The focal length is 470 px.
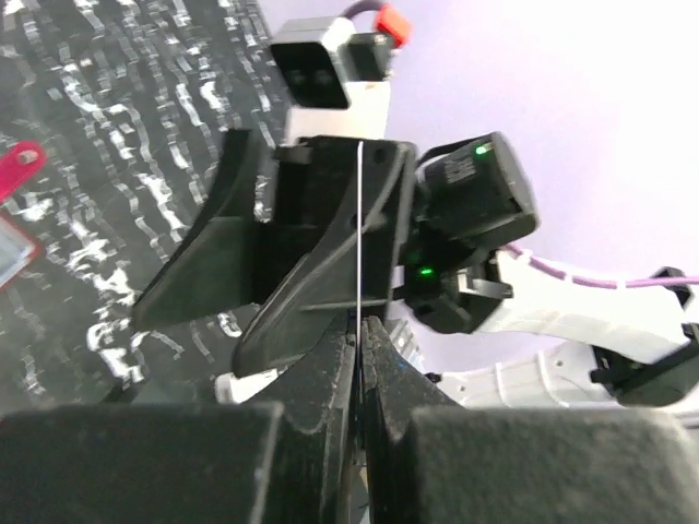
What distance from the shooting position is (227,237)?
24.5 cm

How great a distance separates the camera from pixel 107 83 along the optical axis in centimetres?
47.4

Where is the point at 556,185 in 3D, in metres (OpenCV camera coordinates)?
(0.325, -0.121, 0.729)

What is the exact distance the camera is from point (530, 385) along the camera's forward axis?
507 millimetres

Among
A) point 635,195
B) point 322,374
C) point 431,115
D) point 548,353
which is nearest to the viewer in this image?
point 322,374

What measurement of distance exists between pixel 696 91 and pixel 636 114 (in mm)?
75

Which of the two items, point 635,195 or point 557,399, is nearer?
point 557,399

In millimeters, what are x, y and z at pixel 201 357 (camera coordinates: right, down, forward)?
(-146, 95, 472)

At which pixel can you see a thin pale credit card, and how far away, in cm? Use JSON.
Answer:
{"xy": [358, 218], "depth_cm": 21.4}

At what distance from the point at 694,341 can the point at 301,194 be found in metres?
0.355

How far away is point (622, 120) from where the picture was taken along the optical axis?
672 mm

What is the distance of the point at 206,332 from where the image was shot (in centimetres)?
48.9

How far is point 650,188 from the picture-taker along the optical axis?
68.1 cm

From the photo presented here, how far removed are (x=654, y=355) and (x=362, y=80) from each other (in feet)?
1.160

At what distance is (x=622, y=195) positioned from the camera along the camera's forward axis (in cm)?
69.9

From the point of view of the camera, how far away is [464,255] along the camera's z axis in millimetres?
321

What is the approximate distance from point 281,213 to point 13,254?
0.220 metres

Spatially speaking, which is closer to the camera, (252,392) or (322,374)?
(322,374)
